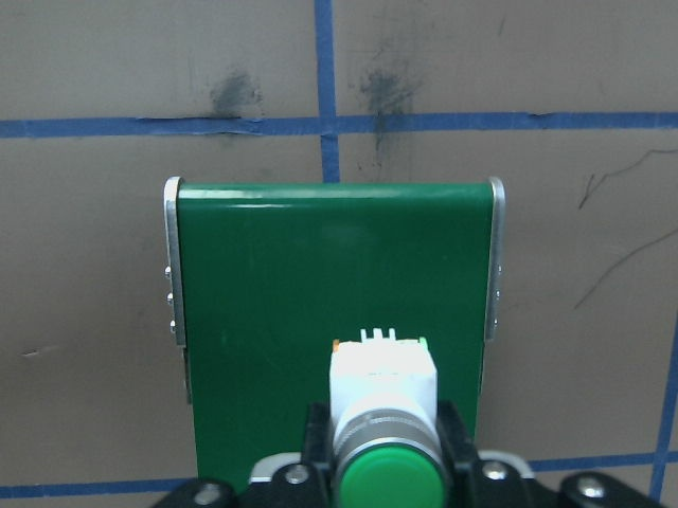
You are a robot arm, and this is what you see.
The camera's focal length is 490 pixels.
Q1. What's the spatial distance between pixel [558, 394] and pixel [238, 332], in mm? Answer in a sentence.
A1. Going straight from pixel [558, 394] to pixel [238, 332] covers 234mm.

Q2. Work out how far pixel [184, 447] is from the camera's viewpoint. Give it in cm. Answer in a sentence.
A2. In camera coordinates, pixel [184, 447] has a depth of 33.6cm.

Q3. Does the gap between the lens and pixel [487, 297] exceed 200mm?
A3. yes

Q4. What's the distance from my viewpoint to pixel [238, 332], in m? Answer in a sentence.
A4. In camera coordinates, pixel [238, 332] has a depth of 0.246m.

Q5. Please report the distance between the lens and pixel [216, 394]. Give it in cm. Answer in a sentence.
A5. Along the camera's viewing axis, pixel [216, 394] is 25.2cm out.

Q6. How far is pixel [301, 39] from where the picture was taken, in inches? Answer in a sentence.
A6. Relative to the camera, pixel [301, 39] sits at a depth of 11.1in.

